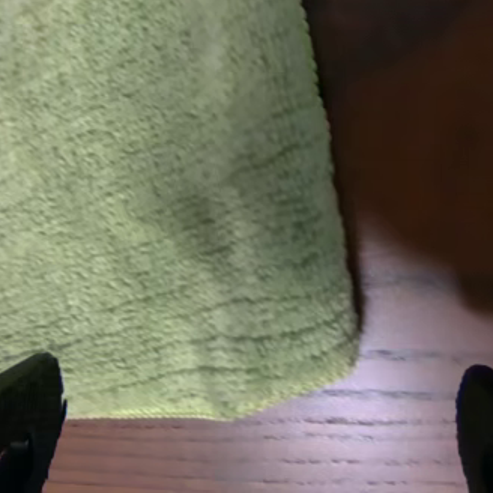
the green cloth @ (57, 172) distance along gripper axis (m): 0.056
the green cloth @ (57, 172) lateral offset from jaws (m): left 0.056
